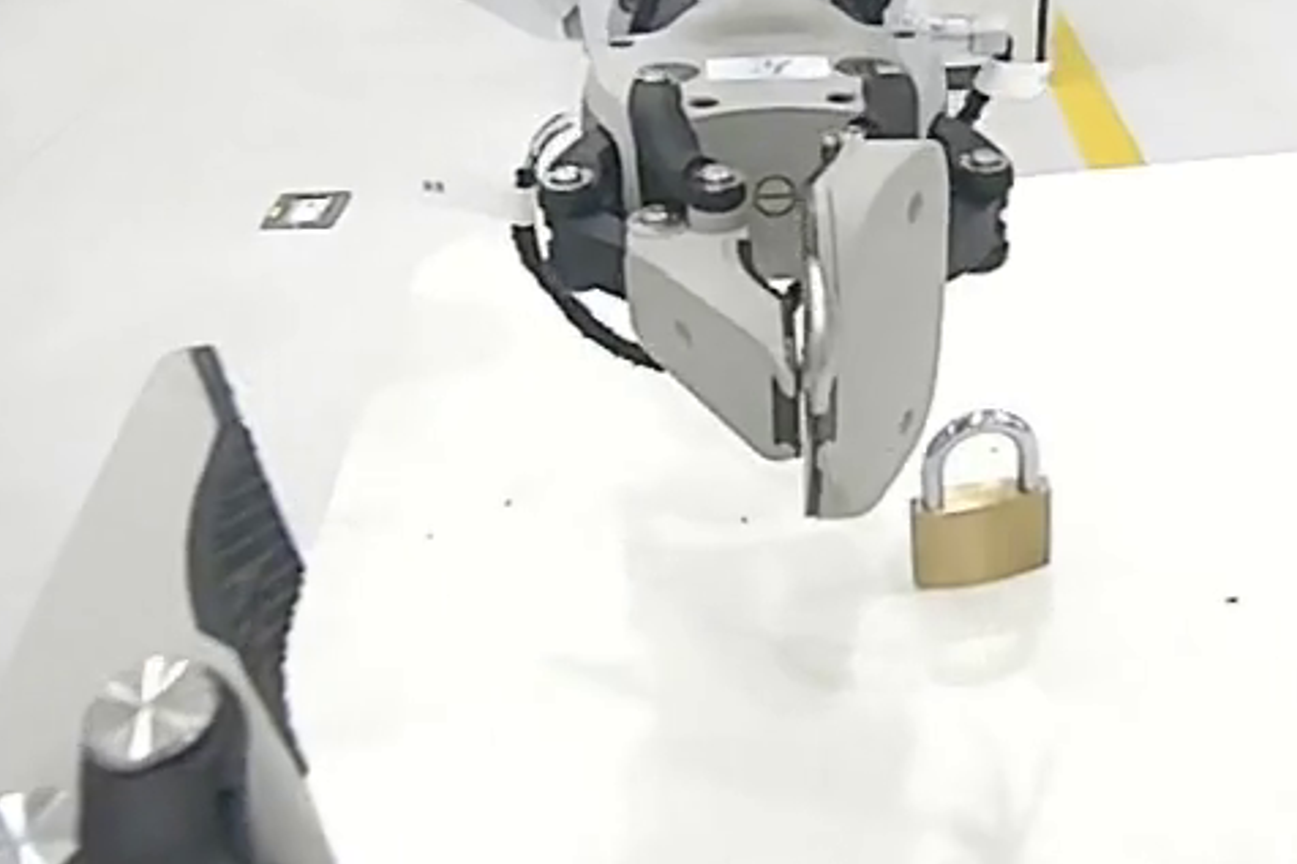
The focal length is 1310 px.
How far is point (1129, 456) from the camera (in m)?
0.467
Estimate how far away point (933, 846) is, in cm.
34.0
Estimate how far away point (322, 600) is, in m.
0.435
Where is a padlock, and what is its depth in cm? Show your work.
Position in the image: (982, 508)
Edges: (911, 503), (1050, 493)
Apparent span = √((1050 - 911)² + (503 - 493)²) = 139 px
Real span ≈ 4.3 cm
Distance = focal length · real span / apparent span = 1310 · 4.3 / 139 = 40.5 cm
